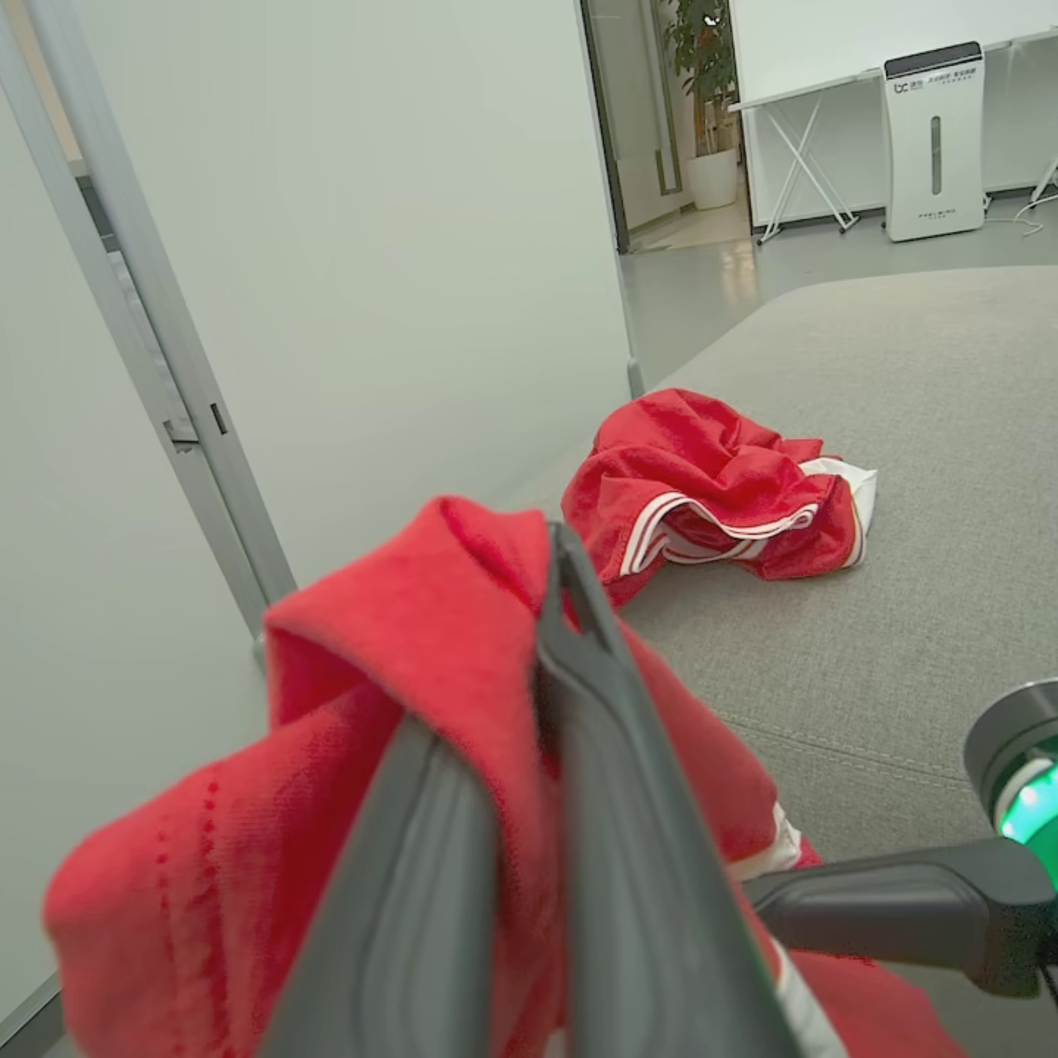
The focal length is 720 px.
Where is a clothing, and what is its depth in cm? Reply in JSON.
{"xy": [700, 490], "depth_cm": 47.6}
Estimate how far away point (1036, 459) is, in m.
0.55
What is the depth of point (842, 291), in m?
1.11
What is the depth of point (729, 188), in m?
4.56
